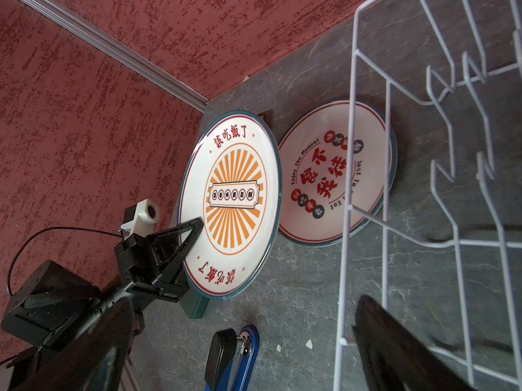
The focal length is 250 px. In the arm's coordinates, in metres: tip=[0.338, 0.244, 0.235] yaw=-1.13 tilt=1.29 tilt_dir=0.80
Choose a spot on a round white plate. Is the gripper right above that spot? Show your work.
Round white plate: at (231, 186)
Where the gripper would land: (437, 341)
Error right in the image ≈ -0.116 m
Error up in the image ≈ 0.152 m
Image right, in the arm's axes = (cos(yaw), sin(yaw)) = (cos(-1.13), sin(-1.13)) = (0.427, -0.904)
Image up, in the arm's axes = (-sin(yaw), cos(yaw)) = (0.904, 0.427)
Move = error right × image right + error up × image up = -0.116 × (0.427, -0.904) + 0.152 × (0.904, 0.427) = (0.088, 0.170) m
Target = tip + move = (0.338, 0.244) + (0.088, 0.170) = (0.426, 0.414) m
Distance to move = √(0.088² + 0.170²) = 0.191 m
Lined up (within 0.02 m)? 0.191 ≥ 0.02, so no
